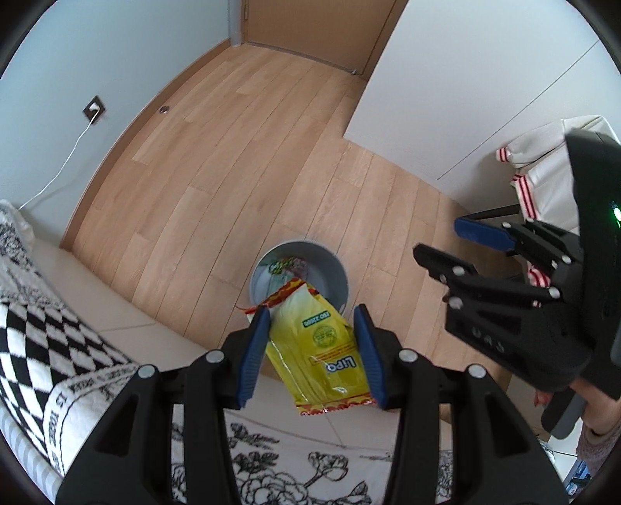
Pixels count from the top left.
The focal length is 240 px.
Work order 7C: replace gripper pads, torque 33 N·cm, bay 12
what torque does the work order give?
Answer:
33 N·cm
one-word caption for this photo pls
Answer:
Tidying
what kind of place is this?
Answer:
It looks like a room in a home.
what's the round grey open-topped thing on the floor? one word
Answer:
Bin
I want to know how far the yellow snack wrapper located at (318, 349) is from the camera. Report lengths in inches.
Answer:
That's 5 in.
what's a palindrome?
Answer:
It's a word or phrase that reads the same forwards and backwards, like "level".
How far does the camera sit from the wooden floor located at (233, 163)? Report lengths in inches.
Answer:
32 in, roughly.
